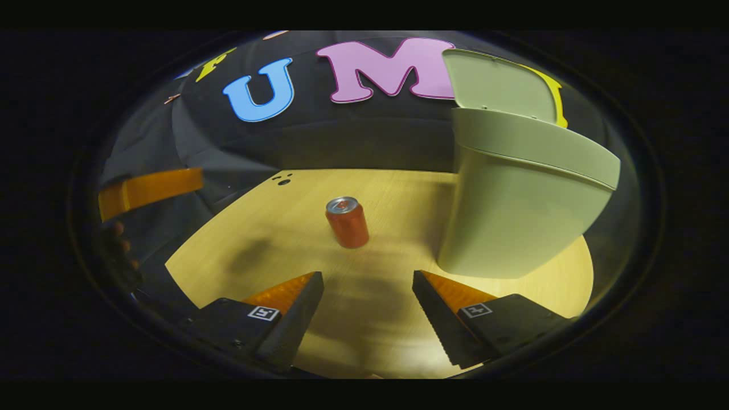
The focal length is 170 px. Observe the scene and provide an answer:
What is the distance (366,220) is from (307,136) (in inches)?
16.93

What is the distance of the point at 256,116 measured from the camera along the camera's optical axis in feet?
1.401

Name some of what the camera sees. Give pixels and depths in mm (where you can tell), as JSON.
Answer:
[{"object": "bin", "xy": [512, 199]}, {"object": "can", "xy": [347, 222], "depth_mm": 275}, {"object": "table", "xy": [273, 239], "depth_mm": 367}]

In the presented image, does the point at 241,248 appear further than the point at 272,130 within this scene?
No

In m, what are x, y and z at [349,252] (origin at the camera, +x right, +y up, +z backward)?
(-0.029, -0.072, -0.320)

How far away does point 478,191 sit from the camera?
0.137 m

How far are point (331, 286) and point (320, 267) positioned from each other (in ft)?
0.158

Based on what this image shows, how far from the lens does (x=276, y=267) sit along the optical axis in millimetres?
300

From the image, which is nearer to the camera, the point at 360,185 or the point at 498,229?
the point at 498,229

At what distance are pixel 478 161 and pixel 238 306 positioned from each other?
0.718 ft

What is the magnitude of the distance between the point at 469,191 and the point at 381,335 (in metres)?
0.234

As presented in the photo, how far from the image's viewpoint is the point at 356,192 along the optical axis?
1.632ft

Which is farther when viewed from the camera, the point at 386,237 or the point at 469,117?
the point at 386,237

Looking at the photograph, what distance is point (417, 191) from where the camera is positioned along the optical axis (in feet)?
1.557

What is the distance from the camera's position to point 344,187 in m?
0.528

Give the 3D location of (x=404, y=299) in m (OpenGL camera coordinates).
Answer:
(0.059, -0.139, -0.228)

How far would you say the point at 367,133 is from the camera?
47.8 centimetres

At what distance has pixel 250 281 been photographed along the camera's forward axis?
27.1 cm
